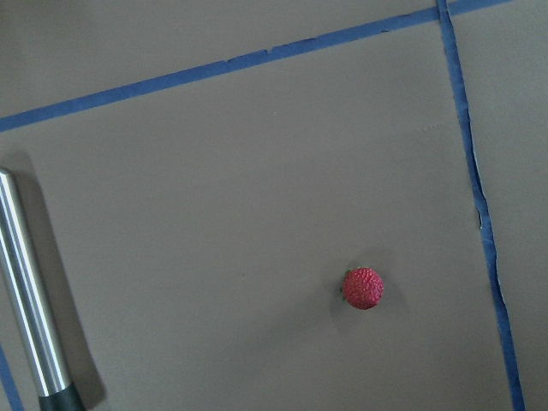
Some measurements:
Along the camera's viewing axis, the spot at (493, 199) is 311 mm out.
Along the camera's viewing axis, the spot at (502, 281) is 318 mm out.
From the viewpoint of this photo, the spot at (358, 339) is 322 mm away.
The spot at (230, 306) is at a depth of 316 mm.
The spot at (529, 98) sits 304 mm from the camera.
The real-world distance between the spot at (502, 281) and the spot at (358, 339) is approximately 124 mm.
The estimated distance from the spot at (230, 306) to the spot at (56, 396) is 146 mm.
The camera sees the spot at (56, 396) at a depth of 298 mm.
